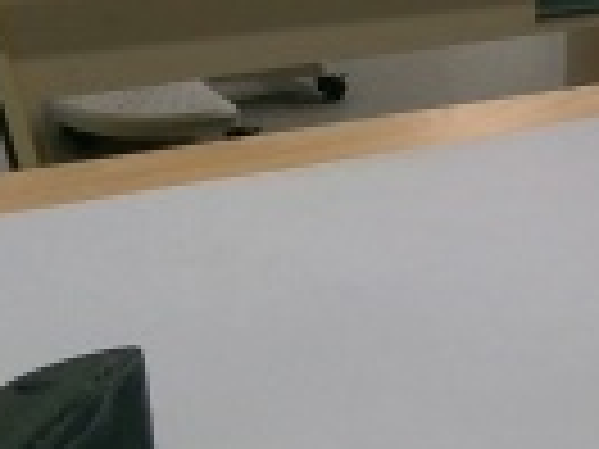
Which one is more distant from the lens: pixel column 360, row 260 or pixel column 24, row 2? pixel column 24, row 2
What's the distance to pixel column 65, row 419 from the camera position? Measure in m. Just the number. 0.083
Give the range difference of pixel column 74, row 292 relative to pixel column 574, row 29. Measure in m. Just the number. -1.250
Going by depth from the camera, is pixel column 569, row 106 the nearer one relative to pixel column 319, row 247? Nope.
